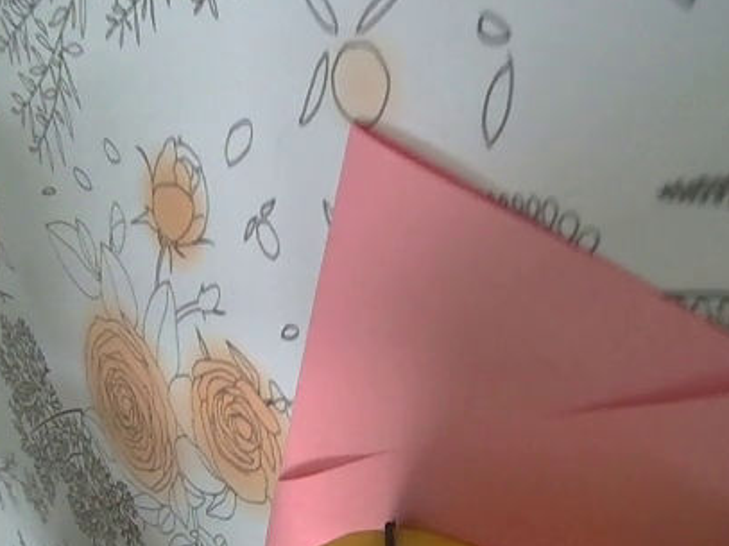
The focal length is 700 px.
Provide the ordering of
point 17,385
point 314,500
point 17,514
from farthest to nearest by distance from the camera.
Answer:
1. point 17,514
2. point 17,385
3. point 314,500

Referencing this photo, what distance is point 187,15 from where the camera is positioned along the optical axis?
10.0 cm

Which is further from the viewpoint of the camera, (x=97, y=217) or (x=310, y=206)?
(x=97, y=217)

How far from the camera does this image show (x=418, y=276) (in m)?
0.079

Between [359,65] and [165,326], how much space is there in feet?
0.226

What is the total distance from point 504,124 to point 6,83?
0.429ft

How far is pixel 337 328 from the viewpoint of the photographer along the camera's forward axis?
9.2cm

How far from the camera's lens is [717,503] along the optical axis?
6.0cm

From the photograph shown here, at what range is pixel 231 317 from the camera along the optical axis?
0.362 feet

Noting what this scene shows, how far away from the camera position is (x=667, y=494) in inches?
2.48

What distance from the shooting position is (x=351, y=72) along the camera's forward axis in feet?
0.262

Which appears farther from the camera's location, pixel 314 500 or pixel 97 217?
pixel 97 217

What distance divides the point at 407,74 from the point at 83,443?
0.142 m

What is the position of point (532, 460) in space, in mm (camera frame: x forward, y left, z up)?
(73, -18, -20)

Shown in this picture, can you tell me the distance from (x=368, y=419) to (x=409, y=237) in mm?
27

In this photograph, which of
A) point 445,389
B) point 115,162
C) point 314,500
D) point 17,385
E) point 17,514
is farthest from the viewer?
point 17,514

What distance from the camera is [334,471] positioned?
3.90 inches

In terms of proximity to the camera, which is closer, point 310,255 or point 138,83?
point 310,255

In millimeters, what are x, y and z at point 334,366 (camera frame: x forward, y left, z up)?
(94, 4, -13)

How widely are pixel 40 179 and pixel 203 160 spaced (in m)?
0.068

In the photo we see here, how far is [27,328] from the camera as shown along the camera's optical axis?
186mm

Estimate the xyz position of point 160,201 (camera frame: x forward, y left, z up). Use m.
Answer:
(0.118, 0.034, 0.012)

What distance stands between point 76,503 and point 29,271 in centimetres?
6.6
